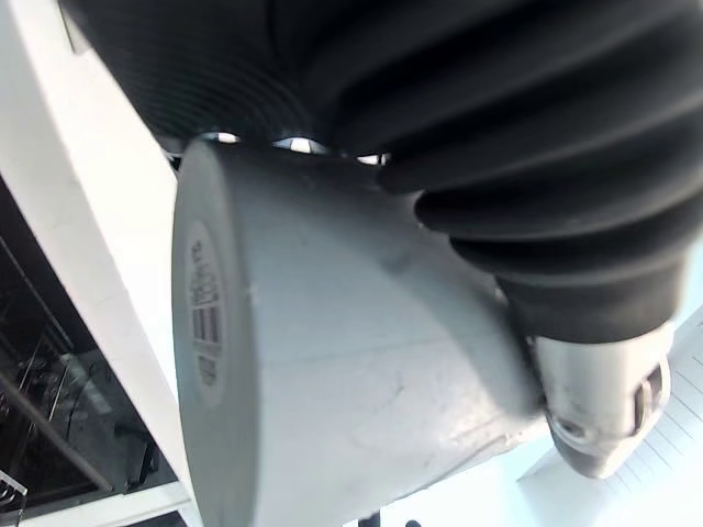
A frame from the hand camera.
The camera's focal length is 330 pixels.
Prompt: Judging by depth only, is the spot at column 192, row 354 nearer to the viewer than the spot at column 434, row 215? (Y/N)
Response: N

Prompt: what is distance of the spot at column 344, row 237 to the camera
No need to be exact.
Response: around 0.06m

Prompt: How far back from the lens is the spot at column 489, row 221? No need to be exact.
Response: around 0.06m

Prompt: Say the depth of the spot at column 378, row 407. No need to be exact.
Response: around 0.06m

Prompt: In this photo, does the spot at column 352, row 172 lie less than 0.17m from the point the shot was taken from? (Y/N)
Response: Y

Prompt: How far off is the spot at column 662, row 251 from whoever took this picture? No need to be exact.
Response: around 0.05m

